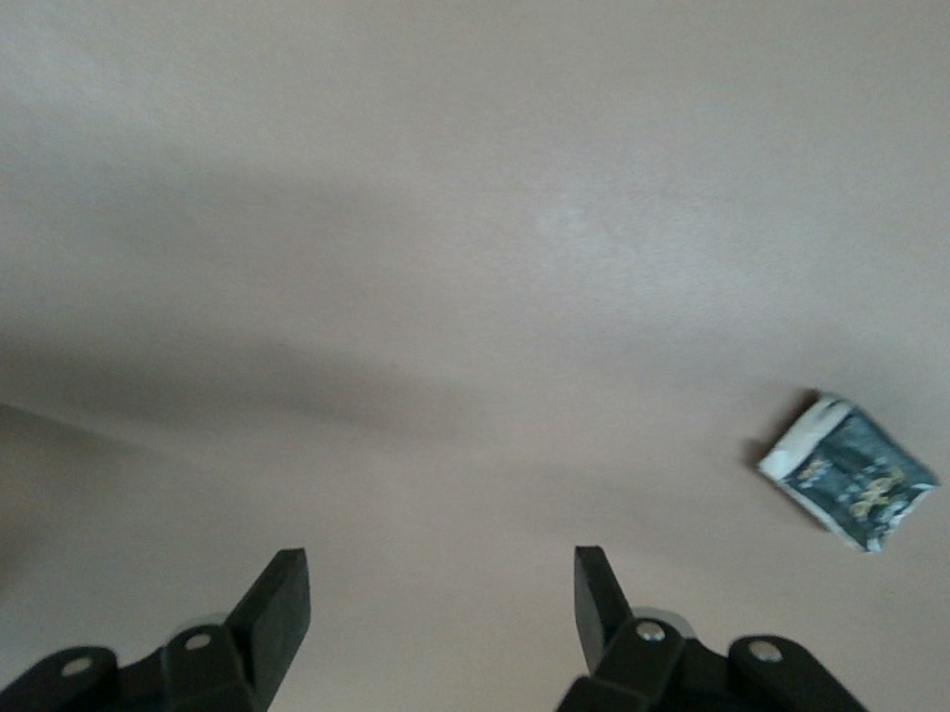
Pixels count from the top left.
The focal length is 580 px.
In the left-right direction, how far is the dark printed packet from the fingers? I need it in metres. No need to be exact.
0.19 meters to the right
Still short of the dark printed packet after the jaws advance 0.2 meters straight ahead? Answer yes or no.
no
